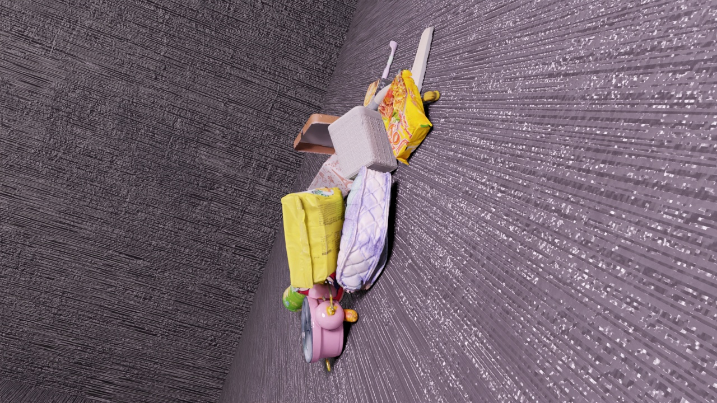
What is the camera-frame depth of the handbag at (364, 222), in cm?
88.2
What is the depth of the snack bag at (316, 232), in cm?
92.4
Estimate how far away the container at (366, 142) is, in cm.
96.4
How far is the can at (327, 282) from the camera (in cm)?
104.2
